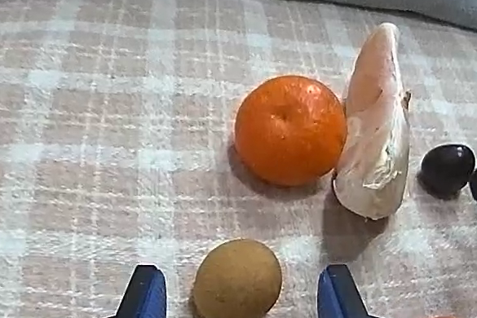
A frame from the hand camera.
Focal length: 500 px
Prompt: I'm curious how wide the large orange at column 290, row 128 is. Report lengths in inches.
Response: Maybe 1.6 inches.

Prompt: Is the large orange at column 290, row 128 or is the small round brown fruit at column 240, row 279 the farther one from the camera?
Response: The large orange is deeper.

